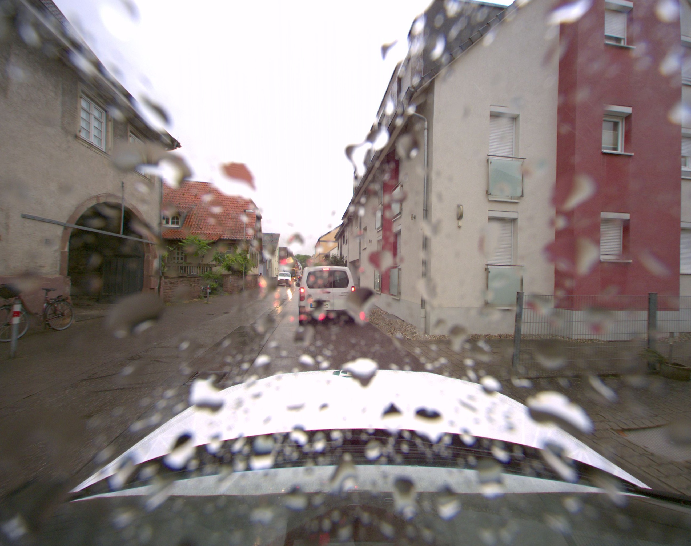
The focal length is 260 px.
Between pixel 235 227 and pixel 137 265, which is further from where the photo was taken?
pixel 235 227

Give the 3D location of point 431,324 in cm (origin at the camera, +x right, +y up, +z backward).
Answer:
(210, -134, -666)

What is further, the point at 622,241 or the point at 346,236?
the point at 346,236

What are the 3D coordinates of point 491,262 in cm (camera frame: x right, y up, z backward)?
(386, 25, -708)

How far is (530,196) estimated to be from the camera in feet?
23.2

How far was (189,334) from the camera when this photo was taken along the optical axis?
20.7 feet

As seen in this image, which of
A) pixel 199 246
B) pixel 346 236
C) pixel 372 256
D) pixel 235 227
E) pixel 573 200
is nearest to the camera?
pixel 573 200

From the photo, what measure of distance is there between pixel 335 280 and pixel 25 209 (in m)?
7.27

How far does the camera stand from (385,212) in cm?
1118

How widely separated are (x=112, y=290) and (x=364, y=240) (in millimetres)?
12244

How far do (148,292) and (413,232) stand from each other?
10.6 m

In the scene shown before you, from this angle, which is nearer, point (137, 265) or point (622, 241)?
point (622, 241)

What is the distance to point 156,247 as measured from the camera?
36.2 ft

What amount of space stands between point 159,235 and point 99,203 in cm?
331

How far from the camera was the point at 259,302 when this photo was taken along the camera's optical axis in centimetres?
1352

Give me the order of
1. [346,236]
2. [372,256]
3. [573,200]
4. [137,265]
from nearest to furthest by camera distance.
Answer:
[573,200], [137,265], [372,256], [346,236]

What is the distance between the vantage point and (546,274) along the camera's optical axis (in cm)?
714

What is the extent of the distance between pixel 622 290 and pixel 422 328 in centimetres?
537

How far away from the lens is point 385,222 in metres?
11.1

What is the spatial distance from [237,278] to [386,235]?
1330cm

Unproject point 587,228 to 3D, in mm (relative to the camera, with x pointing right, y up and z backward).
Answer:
(6174, 1097, -6716)

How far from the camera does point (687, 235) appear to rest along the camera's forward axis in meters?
7.98

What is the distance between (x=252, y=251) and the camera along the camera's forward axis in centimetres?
2422
